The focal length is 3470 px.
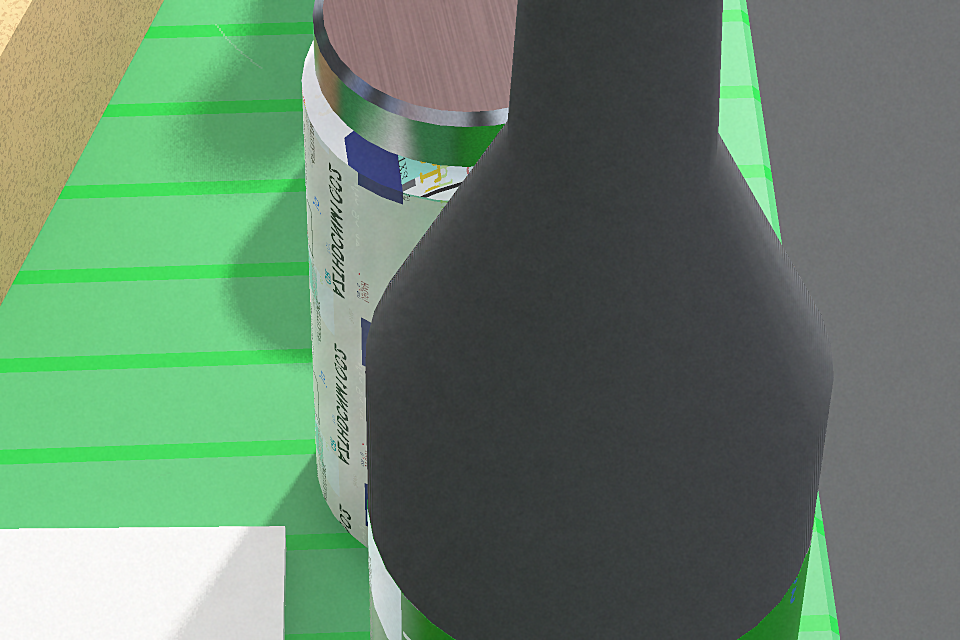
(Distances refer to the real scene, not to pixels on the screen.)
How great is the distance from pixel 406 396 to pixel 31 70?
27.3cm

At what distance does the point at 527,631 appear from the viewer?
0.558m

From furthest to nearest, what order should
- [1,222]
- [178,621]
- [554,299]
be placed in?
[1,222], [178,621], [554,299]

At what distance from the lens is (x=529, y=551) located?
1.776ft

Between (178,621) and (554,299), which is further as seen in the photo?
(178,621)

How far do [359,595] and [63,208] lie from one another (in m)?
0.136

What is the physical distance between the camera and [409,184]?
2.186 ft

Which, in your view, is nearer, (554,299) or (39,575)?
(554,299)

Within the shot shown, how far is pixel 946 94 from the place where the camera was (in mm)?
2000

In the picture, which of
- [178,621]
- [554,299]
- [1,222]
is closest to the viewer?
[554,299]

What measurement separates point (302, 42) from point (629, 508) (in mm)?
358

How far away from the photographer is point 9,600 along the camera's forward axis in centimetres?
74.8

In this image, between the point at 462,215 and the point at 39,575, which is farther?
the point at 39,575

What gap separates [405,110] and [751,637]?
136mm

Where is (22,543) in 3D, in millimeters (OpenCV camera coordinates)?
(-100, 49, 758)

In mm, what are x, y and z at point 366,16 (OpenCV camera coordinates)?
(-22, -59, 669)

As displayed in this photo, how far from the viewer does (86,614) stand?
2.448 feet

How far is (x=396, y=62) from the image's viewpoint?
2.170 feet

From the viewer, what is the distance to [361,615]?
29.79 inches

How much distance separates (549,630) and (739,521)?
3.7 cm

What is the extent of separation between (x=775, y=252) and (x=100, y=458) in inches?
10.97

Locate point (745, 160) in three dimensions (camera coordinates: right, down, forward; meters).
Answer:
(0.065, -0.039, 0.847)

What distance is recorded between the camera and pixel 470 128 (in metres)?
0.654
